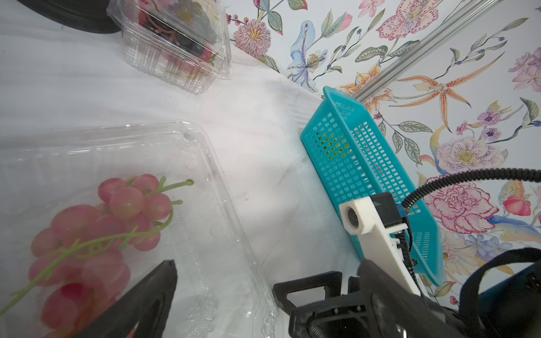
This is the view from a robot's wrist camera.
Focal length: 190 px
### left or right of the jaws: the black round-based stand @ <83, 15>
Left

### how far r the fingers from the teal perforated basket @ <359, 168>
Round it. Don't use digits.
Eleven inches

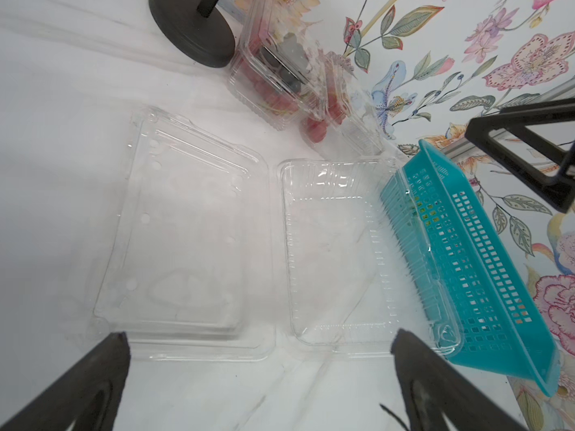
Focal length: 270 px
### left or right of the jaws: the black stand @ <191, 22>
Left

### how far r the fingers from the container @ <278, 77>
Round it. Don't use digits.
Eleven inches

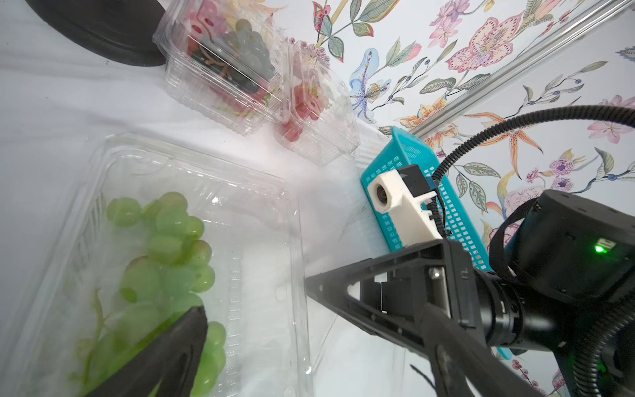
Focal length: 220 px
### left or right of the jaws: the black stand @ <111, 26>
Left

